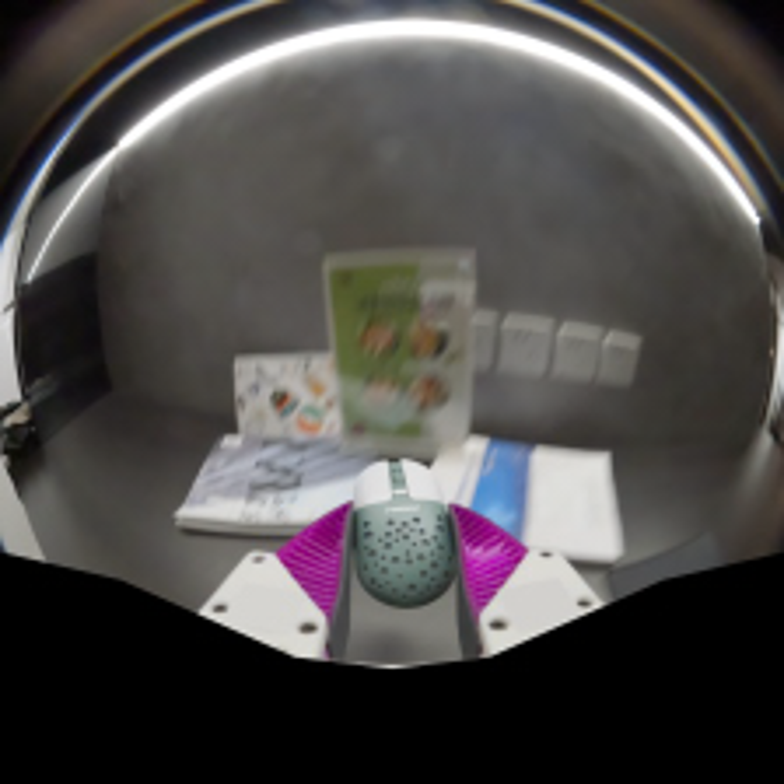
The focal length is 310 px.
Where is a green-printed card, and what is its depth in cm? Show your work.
Location: (397, 320)
Edges: (334, 351), (470, 351)
Size in pixels = 470 - 334 = 136 px
Physical size ≈ 20.4 cm
Depth = focal length × physical size / size in pixels = 310 × 20.4 / 136 = 46.5 cm
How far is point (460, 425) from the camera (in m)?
0.474
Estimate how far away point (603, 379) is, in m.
0.478
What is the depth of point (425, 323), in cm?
42.3
